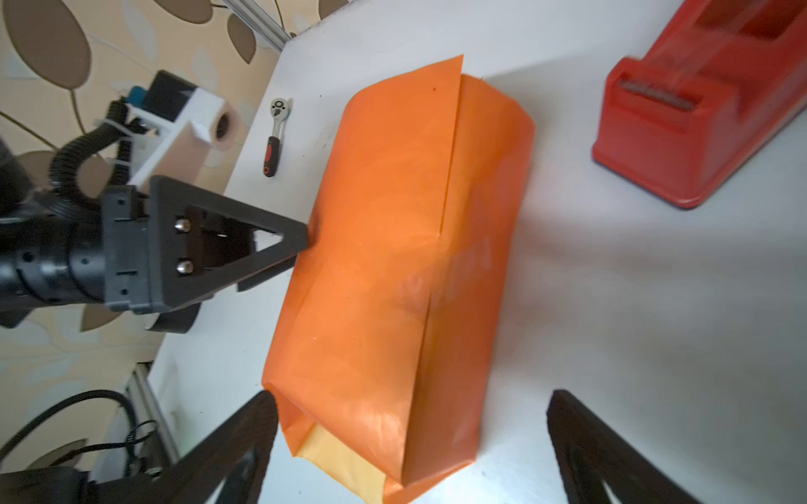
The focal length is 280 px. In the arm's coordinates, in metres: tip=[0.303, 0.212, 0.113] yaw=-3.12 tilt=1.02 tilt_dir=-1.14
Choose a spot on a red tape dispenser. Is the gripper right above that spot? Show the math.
Red tape dispenser: at (707, 109)
Where the gripper would land: (502, 395)
Error right in the picture ≈ 0.110 m
Error up in the picture ≈ 0.093 m
Picture right, in the arm's axes = (cos(yaw), sin(yaw)) = (cos(-3.12), sin(-3.12)) = (-1.000, -0.022)
Picture up, in the arm's axes = (-sin(yaw), cos(yaw)) = (0.022, -1.000)
Move = error right * picture right + error up * picture up = 0.110 * (-1.000, -0.022) + 0.093 * (0.022, -1.000) = (-0.108, -0.095) m
New position = tip + move = (0.303, 0.212) + (-0.108, -0.095) = (0.195, 0.117) m
Length of the move = sqrt((-0.108)^2 + (-0.095)^2) = 0.144 m
Lined up (within 0.02 m)? 0.144 >= 0.02, so no
